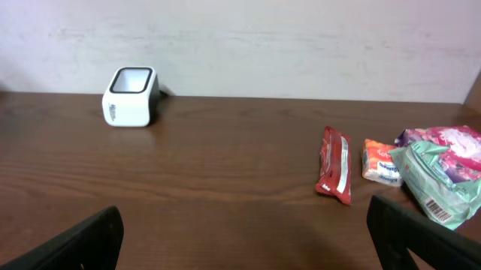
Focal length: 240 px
The side-to-side move that centers the gripper on the red packet seen at (333, 186) is 12.4 cm to the right.
To grasp the green packet seen at (448, 199), the jaws have to slide right.
Projected onto the approach axis, the distance from the fingertips to the green packet seen at (448, 199) comes to 14.6 cm.
